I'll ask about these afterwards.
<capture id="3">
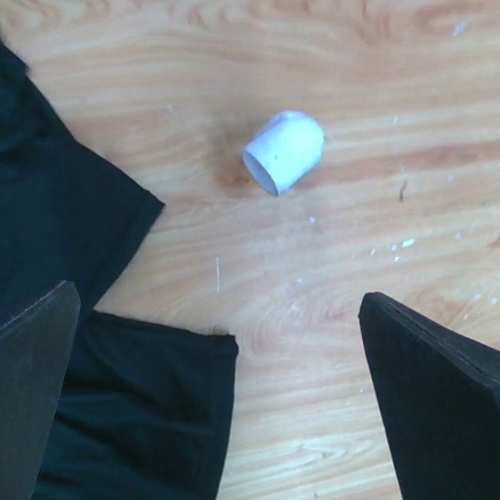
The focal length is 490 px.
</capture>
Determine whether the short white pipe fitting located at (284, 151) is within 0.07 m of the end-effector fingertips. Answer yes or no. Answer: No
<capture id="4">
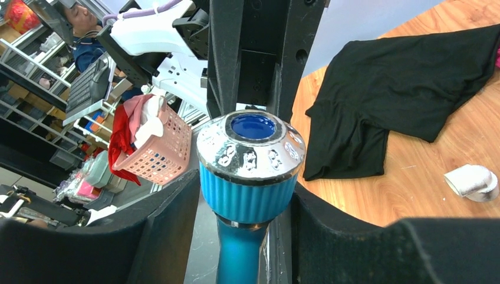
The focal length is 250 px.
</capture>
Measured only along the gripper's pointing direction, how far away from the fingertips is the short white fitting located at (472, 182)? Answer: About 0.081 m
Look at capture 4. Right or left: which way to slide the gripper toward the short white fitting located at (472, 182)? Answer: Right
